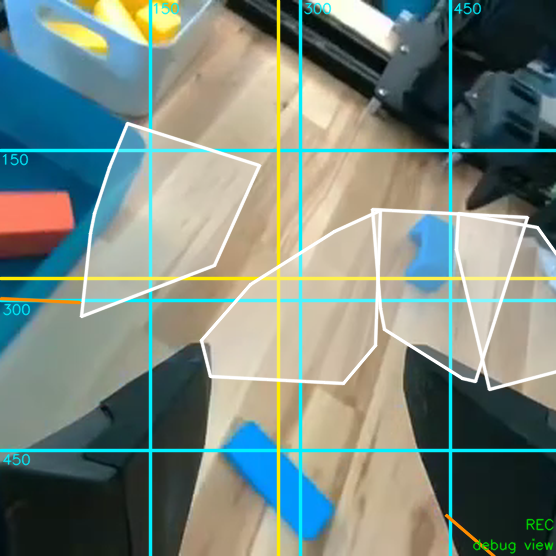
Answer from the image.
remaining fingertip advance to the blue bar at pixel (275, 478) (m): 0.152
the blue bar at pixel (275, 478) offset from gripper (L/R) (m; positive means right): -0.007
